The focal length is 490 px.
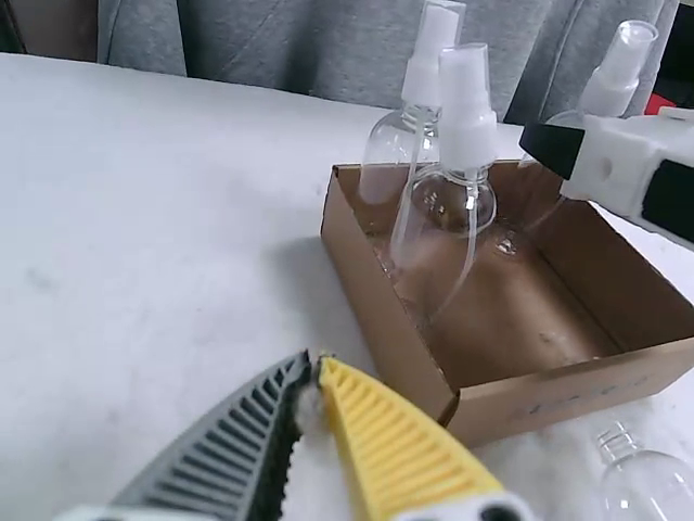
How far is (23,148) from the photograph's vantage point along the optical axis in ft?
1.061

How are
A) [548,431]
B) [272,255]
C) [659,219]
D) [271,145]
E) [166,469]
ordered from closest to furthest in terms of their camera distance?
[166,469] → [659,219] → [548,431] → [272,255] → [271,145]

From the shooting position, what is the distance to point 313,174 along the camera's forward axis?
369 mm

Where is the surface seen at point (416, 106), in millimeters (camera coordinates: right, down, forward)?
(32, -73, 231)

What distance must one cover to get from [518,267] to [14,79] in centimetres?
40.6

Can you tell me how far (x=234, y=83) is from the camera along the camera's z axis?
470 millimetres

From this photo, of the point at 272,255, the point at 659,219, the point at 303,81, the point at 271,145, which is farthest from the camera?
the point at 303,81

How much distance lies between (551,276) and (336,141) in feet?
0.654

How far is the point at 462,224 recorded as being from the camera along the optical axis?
0.216 metres

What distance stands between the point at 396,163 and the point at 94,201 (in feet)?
0.613

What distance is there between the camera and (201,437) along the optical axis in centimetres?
9.2

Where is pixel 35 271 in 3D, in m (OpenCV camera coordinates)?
(-0.162, 0.005, 0.254)

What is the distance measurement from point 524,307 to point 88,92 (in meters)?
0.362

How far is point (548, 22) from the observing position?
0.485 m

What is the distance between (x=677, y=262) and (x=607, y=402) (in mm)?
188

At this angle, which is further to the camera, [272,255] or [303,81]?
[303,81]

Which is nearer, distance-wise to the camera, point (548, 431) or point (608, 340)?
point (548, 431)

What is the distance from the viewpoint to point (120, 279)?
262mm

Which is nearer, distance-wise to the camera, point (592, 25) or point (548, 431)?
point (548, 431)

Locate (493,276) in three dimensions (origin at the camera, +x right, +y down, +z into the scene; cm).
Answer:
(9.6, 1.0, 32.3)

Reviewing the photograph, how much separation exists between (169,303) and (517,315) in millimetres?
202

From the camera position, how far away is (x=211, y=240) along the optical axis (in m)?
0.297

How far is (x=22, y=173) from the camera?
12.05 inches
